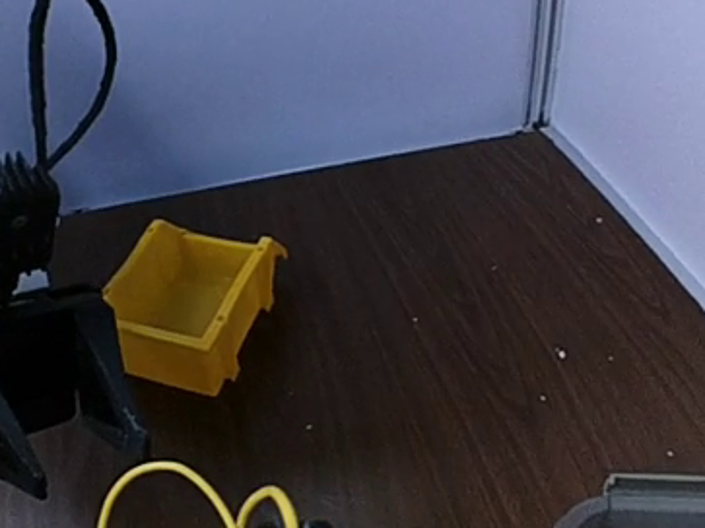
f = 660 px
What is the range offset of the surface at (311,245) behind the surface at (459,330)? The gap is 94 mm.
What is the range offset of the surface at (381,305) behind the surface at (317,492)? The gap is 149 mm.
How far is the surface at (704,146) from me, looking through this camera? Around 613 mm.
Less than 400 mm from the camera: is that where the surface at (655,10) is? no
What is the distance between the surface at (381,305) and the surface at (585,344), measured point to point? Somewhere around 200 mm.
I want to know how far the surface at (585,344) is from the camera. The depth is 594 mm.
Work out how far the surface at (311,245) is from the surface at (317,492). Around 293 mm, point to point.
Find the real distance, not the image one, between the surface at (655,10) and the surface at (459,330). Approximately 403 mm.
